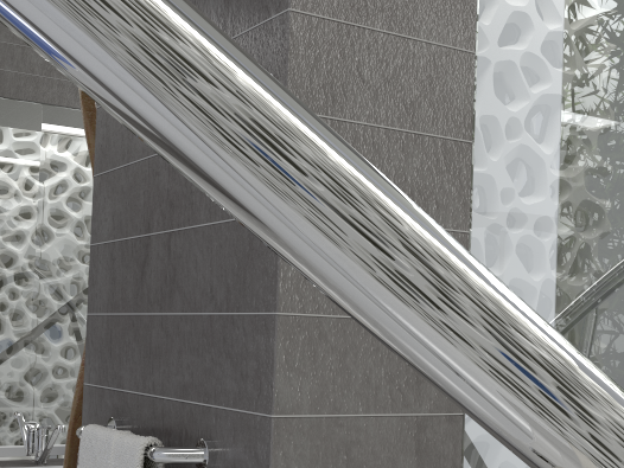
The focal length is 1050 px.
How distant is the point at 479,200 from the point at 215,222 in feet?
1.28

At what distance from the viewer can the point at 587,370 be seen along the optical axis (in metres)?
0.48

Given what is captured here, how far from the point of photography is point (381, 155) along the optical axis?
1.47 meters

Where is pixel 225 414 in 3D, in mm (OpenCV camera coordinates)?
(-120, 253, 1484)

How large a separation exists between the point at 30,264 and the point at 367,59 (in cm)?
243

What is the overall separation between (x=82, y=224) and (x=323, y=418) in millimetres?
2496

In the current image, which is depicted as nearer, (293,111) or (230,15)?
(293,111)

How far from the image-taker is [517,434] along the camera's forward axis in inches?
18.9

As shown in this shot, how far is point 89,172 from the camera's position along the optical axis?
148 inches

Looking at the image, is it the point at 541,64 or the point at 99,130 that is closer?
the point at 541,64

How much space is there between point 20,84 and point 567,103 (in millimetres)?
2469

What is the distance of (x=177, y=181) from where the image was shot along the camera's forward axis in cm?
171

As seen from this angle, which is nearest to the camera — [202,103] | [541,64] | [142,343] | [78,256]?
[202,103]

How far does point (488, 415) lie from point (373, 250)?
0.10 m

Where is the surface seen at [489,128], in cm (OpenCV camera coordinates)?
(26, -16, 156)

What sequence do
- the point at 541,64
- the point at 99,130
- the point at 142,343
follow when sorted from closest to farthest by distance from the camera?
the point at 541,64
the point at 142,343
the point at 99,130

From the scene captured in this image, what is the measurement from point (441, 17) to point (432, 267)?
113 centimetres

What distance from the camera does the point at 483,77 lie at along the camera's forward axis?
157 centimetres

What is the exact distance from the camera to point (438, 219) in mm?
1507

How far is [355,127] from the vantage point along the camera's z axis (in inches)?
57.0

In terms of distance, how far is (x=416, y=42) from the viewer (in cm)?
151

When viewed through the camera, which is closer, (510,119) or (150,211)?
(510,119)

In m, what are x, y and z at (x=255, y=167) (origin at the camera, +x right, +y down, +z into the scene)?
(-0.02, -0.03, 0.45)
